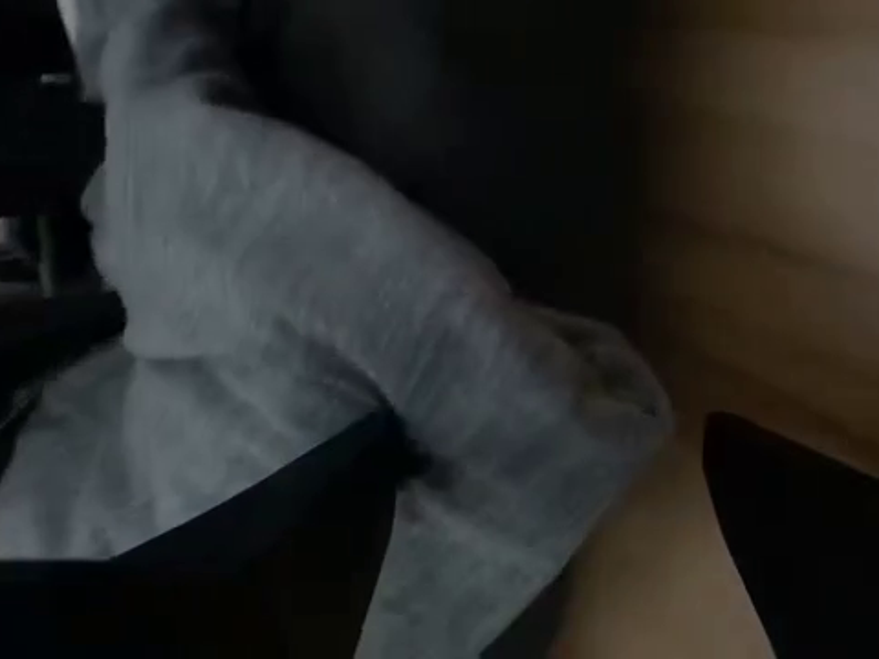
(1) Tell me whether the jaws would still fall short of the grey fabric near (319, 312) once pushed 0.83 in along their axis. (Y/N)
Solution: N
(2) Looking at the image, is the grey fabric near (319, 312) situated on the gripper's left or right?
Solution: Easy: left.
